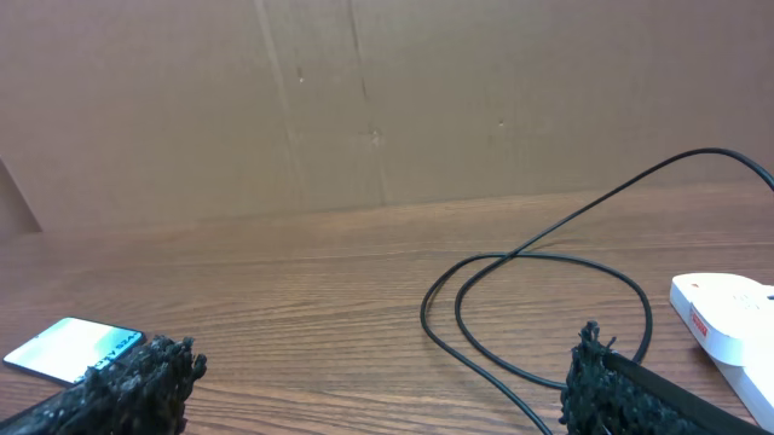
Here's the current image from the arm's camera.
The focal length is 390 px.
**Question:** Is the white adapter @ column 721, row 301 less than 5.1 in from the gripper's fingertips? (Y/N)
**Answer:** N

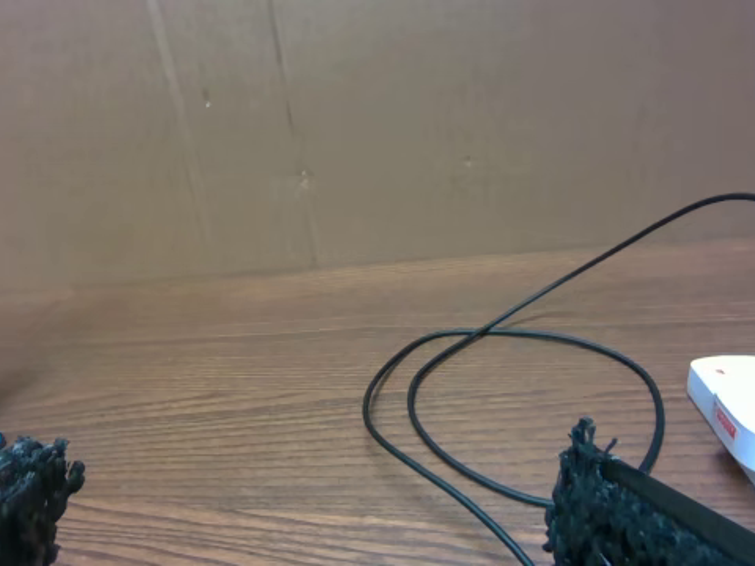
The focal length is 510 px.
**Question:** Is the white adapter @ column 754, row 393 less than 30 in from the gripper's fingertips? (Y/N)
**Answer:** Y

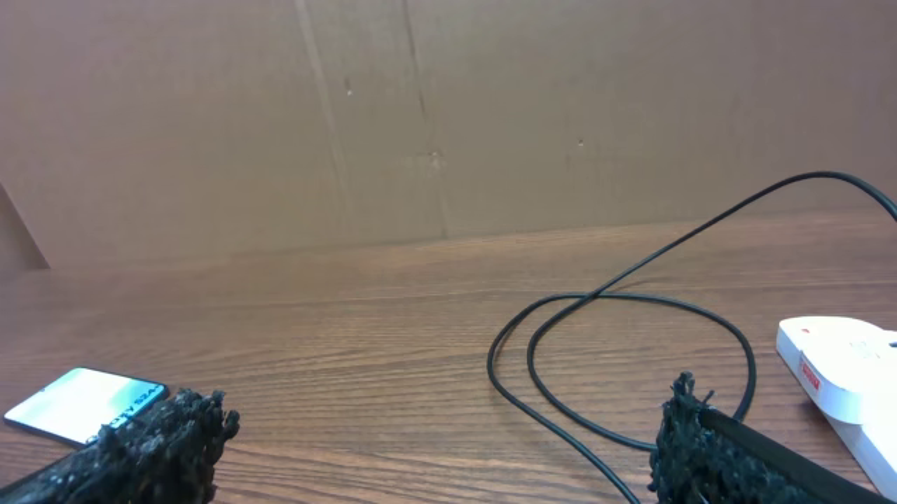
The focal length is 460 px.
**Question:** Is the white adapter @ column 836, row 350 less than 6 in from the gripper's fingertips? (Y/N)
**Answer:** N

